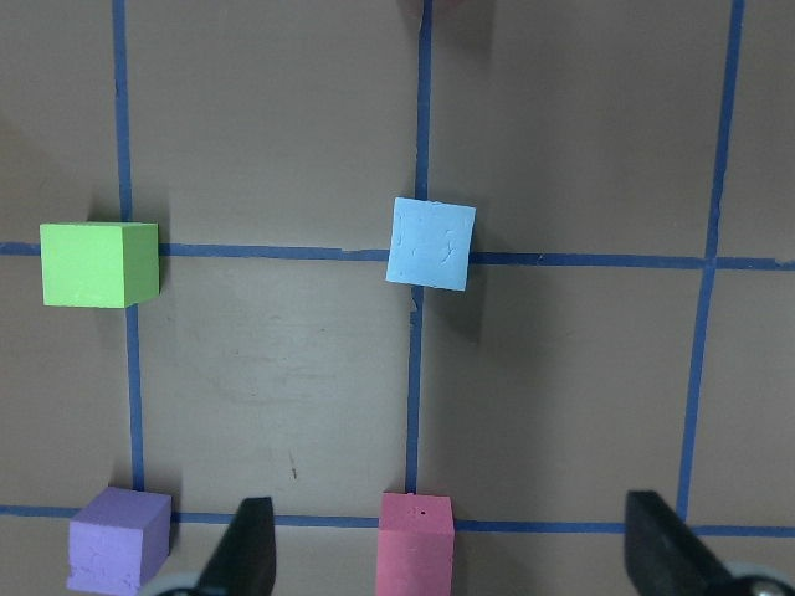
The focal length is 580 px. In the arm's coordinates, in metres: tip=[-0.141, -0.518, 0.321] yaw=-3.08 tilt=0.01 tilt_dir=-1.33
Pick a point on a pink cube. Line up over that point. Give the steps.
Pink cube: pixel (415, 527)
Where the gripper would land: (419, 327)
Gap right in the image ≈ -0.006 m
Gap up in the image ≈ -0.153 m
Image right, in the arm's axes = (cos(yaw), sin(yaw)) = (cos(-3.08), sin(-3.08)) = (-0.998, -0.062)
Image up, in the arm's axes = (-sin(yaw), cos(yaw)) = (0.062, -0.998)
Move = gap right × image right + gap up × image up = -0.006 × (-0.998, -0.062) + (-0.153) × (0.062, -0.998) = (-0.003, 0.153) m
Target = tip + move = (-0.141, -0.518) + (-0.003, 0.153) = (-0.144, -0.365) m
Length of the move = √((-0.003)² + 0.153²) = 0.153 m
Lined up before the move (within 0.02 m)? 0.153 ≥ 0.02, so no
